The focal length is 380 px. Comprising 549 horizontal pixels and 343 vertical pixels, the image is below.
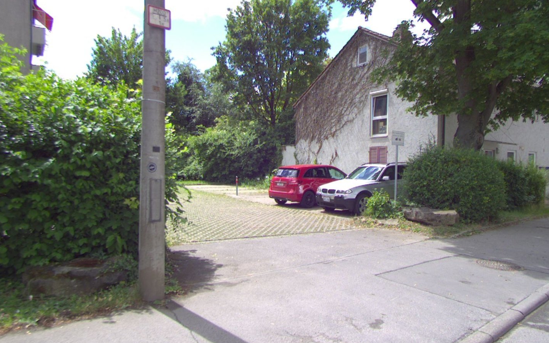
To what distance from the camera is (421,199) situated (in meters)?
10.8

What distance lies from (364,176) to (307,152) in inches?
448

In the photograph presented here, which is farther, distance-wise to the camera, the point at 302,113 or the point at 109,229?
the point at 302,113

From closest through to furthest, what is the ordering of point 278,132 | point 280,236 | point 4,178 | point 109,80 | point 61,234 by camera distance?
point 4,178 < point 61,234 < point 109,80 < point 280,236 < point 278,132

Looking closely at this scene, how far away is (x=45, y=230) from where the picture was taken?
14.0ft

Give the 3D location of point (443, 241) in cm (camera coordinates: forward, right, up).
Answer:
(807, 353, -140)

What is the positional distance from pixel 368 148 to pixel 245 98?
14.1 meters

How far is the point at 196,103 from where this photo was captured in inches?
1515

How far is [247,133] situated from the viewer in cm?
2499

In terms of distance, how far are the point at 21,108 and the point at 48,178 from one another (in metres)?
0.90

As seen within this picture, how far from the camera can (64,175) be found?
4.35m

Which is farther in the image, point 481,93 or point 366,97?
point 366,97

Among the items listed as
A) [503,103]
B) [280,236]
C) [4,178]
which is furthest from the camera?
[503,103]

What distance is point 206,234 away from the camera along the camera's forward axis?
26.2 feet

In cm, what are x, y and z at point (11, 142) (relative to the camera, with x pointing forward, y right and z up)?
(404, -284, 30)

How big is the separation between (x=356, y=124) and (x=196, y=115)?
2035cm

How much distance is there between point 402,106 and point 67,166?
1662 cm

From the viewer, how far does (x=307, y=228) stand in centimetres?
923

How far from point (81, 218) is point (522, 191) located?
15.3m

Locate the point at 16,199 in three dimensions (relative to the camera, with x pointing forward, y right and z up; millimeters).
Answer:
(3979, -2743, -293)

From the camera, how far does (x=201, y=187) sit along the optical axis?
74.5 feet

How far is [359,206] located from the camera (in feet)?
38.9

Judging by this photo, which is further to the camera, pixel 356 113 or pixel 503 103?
pixel 356 113
